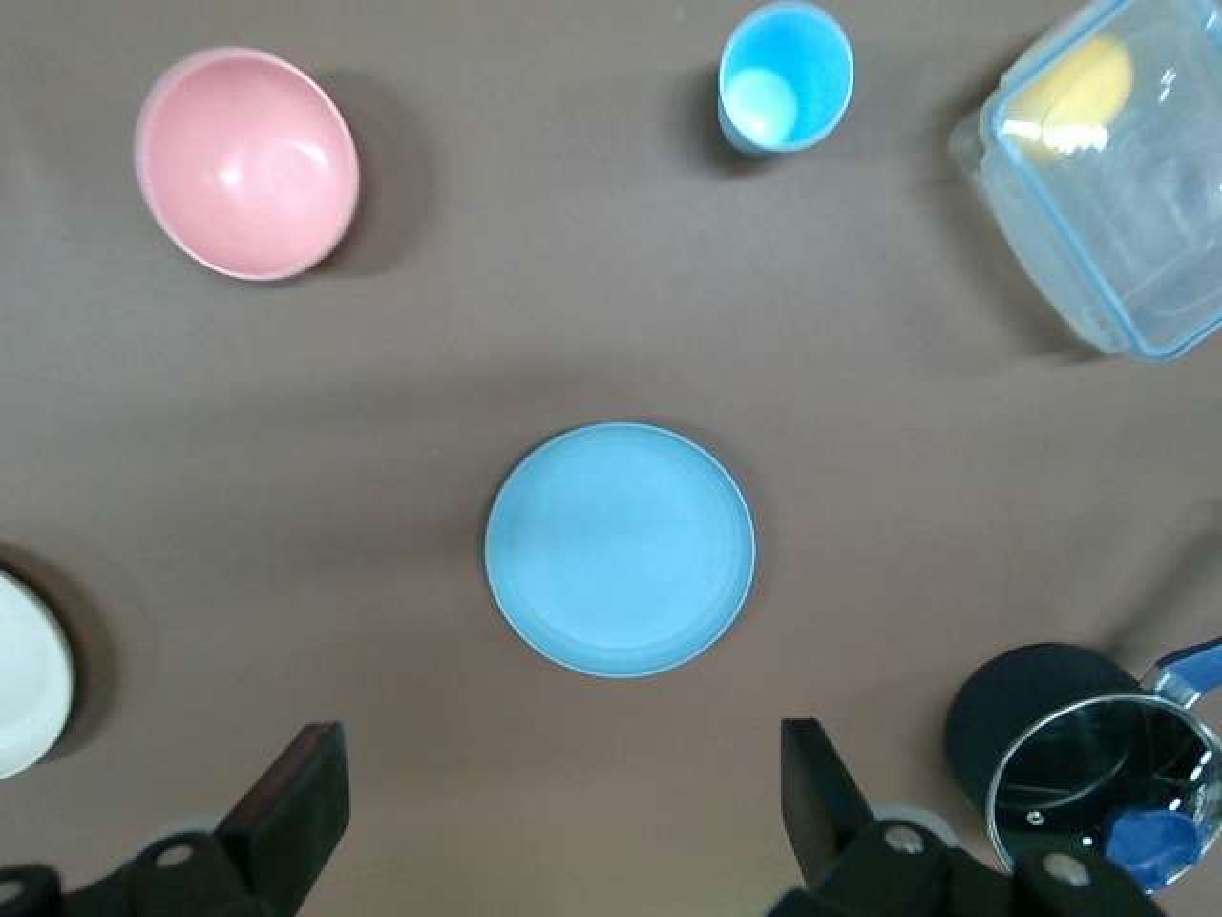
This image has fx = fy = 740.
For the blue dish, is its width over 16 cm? Yes.
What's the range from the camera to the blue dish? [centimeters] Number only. 57.2
